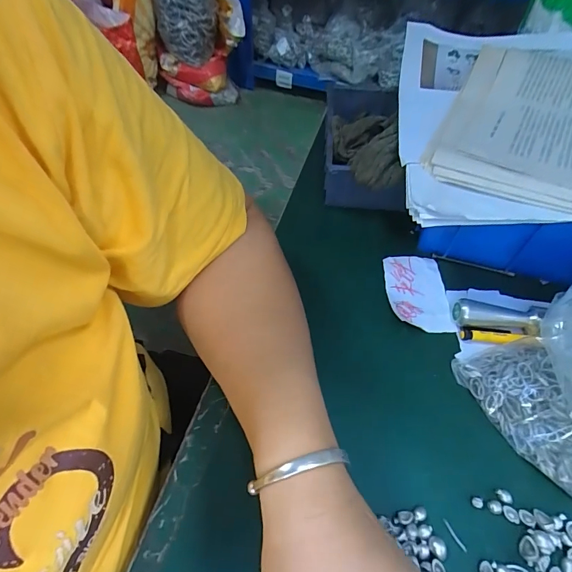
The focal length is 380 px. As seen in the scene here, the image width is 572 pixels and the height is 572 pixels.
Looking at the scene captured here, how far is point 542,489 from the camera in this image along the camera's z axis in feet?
0.809

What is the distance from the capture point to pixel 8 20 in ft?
0.410

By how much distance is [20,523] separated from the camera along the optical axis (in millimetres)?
155

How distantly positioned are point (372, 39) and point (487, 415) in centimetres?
183.6

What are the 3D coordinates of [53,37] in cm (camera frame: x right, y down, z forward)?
(-8.5, -9.1, 14.0)

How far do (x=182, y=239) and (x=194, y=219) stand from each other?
0.045ft

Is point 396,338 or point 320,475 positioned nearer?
point 320,475

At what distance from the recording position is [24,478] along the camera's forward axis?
154 millimetres

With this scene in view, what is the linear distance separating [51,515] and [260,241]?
18.4 centimetres

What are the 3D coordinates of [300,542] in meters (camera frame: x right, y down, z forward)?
(0.006, 0.106, 0.158)

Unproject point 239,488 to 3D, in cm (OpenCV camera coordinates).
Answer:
(-3.0, 12.8, 24.1)

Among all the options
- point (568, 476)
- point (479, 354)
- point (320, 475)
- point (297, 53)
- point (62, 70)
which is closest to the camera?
point (62, 70)

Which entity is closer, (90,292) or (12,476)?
(12,476)

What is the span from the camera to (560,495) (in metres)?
0.244

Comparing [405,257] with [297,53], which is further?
[297,53]

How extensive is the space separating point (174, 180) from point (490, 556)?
0.926 feet

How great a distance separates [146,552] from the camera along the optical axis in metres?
0.222

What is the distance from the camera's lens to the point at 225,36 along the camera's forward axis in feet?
7.382

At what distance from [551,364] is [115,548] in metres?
0.313

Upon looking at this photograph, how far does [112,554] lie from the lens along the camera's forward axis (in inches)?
8.55

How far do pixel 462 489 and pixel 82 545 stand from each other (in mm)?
220

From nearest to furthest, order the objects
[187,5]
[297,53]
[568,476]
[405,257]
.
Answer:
[568,476]
[405,257]
[297,53]
[187,5]

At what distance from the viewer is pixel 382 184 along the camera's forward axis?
0.320 meters
